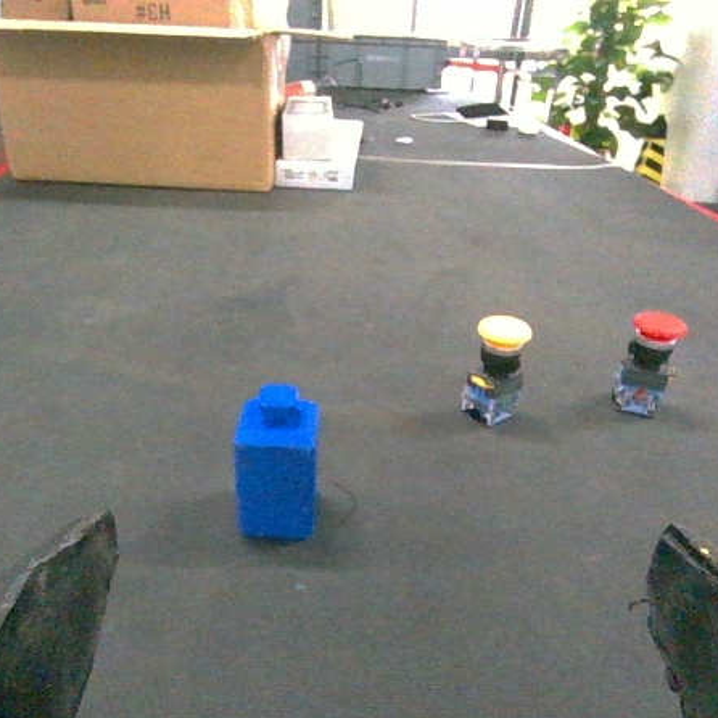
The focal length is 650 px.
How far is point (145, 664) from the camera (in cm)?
32.3
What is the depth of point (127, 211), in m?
1.014
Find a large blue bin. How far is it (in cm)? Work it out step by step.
Pixel: (277, 425)
Endpoints: (276, 383), (276, 538)
Size in pixels = 538 − 383 = 155 px
Real size ≈ 9.6 cm
Distance from the camera = focal length × real size ÷ size in pixels = 650 × 9.6 ÷ 155 = 40.3 cm
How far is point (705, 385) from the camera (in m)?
0.591
